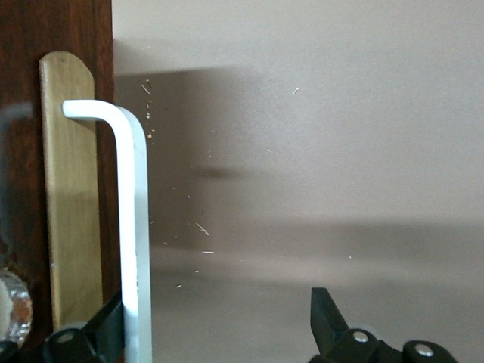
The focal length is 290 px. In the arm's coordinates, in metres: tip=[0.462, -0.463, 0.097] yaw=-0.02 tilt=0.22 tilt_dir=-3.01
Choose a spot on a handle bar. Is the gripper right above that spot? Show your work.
Handle bar: pixel (134, 227)
Spot straight below the gripper: (258, 238)
Offset right in the image ≈ -0.024 m
Offset up in the image ≈ 0.051 m
Image right, in the arm's axes = (cos(yaw), sin(yaw)) = (cos(-0.02), sin(-0.02)) = (1.000, -0.020)
Image up, in the arm's axes = (-sin(yaw), cos(yaw)) = (0.020, 1.000)
Move = offset right · image right + offset up · image up = -0.024 · (1.000, -0.020) + 0.051 · (0.020, 1.000) = (-0.023, 0.051) m
Target = tip + move = (0.462, -0.463) + (-0.023, 0.051) = (0.439, -0.412) m
Distance to move = √((-0.023)² + 0.051²) = 0.056 m
Lined up (within 0.02 m)? 0.056 ≥ 0.02, so no
